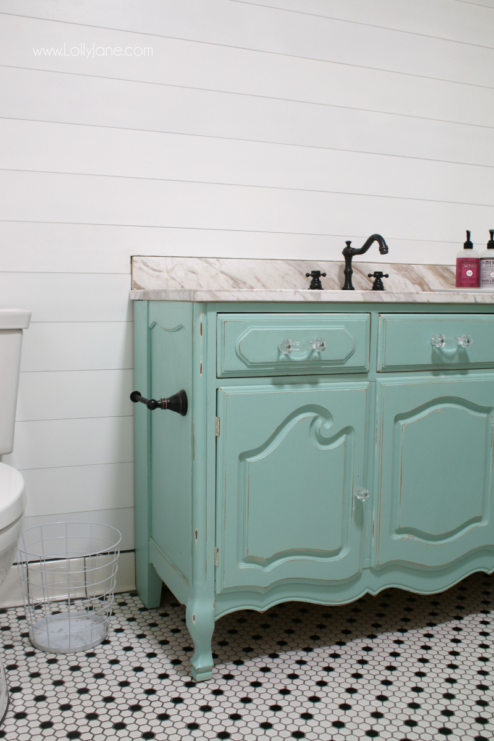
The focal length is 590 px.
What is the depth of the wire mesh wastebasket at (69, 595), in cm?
165.7
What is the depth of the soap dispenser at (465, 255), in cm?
189.4
